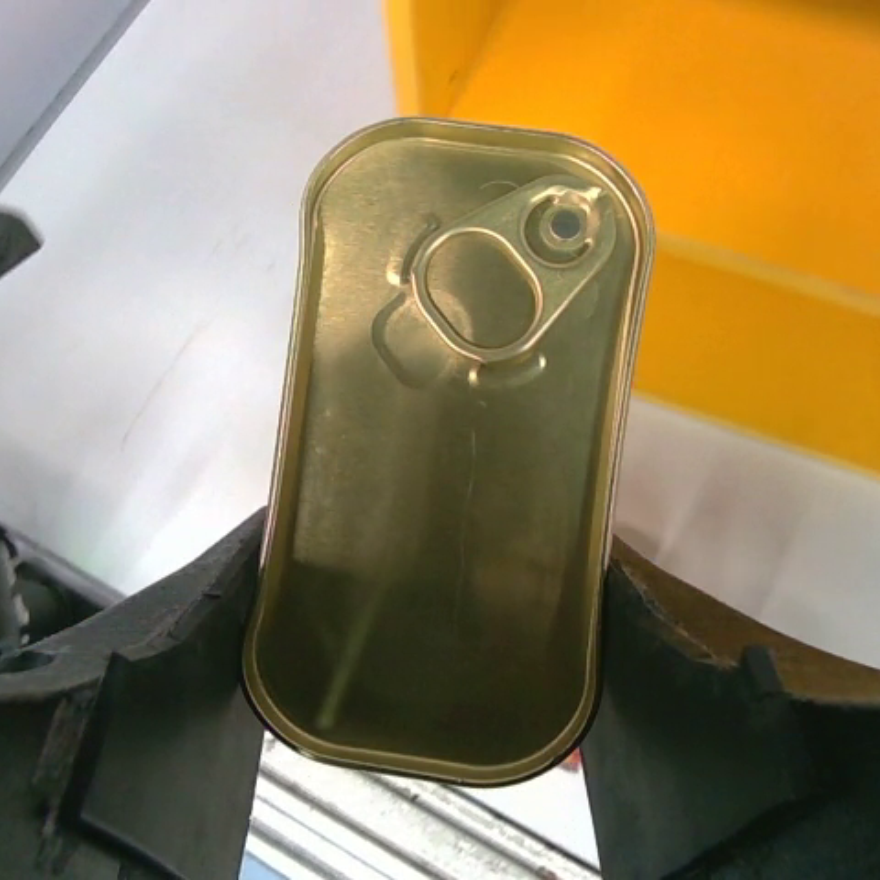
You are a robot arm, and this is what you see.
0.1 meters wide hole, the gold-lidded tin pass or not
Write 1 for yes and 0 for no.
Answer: 1
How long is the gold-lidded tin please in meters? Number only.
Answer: 0.103
